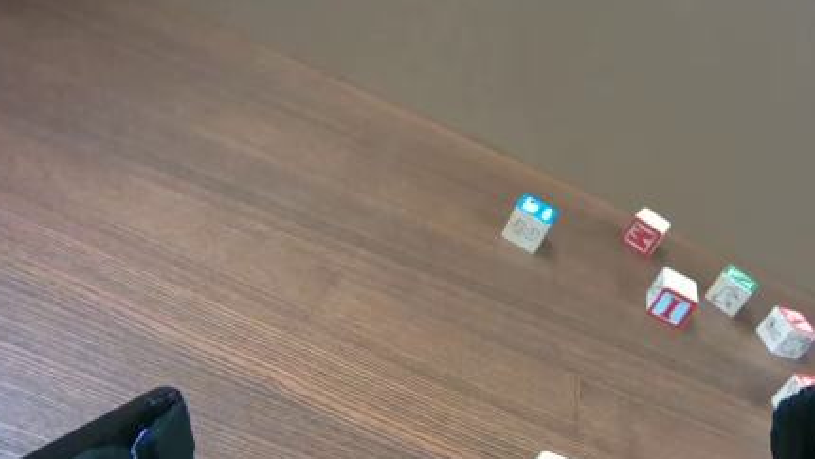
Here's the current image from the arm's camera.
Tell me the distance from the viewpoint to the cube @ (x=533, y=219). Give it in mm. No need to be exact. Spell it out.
Four hundred eighty-two millimetres.
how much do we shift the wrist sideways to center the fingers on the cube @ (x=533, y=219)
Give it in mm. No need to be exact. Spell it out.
Thirty millimetres right.
